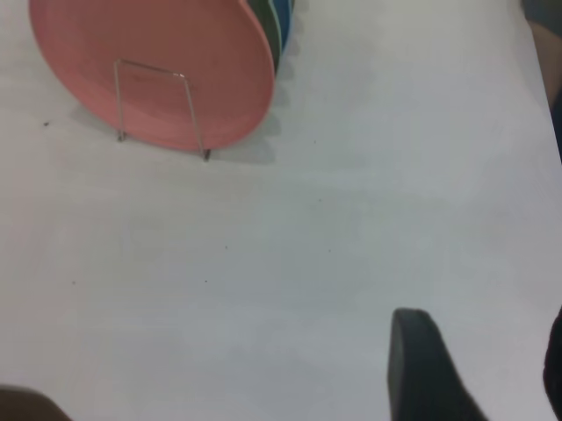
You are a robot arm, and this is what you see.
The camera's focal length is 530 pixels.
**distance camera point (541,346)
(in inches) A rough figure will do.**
18 inches.

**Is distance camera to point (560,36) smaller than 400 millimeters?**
No.

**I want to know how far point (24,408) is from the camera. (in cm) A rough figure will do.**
39 centimeters.

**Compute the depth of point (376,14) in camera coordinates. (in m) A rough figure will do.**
0.64 meters.

